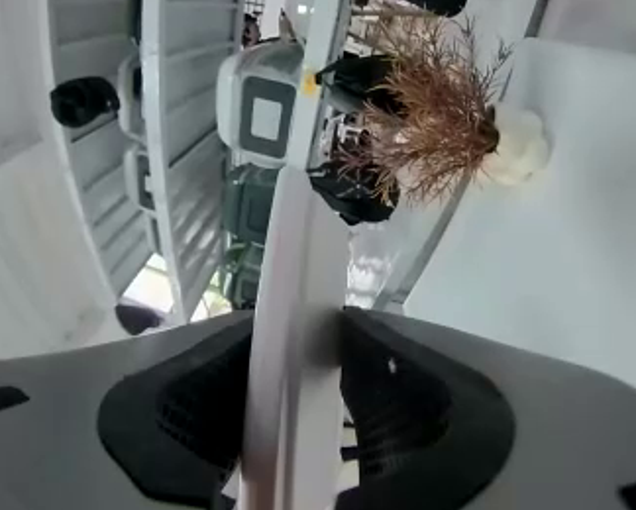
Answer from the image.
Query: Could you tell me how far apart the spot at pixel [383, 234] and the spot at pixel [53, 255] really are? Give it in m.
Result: Approx. 2.55 m.
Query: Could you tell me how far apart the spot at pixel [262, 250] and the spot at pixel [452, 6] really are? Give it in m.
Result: Approx. 1.06 m.
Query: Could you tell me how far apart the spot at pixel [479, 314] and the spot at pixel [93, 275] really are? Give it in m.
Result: Approx. 3.11 m.
